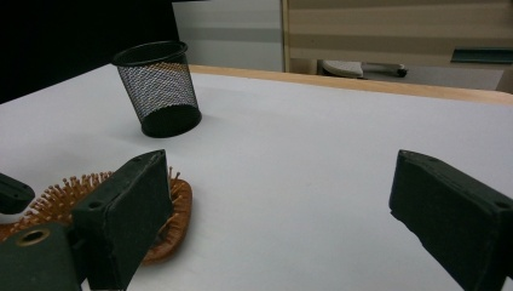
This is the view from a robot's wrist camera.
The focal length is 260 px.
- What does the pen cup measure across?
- Close to 7.6 centimeters.
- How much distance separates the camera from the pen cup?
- I'd estimate 28.4 centimeters.
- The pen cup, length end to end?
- 12.5 centimeters end to end.
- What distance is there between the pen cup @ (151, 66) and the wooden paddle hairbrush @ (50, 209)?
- I get 16.5 centimeters.
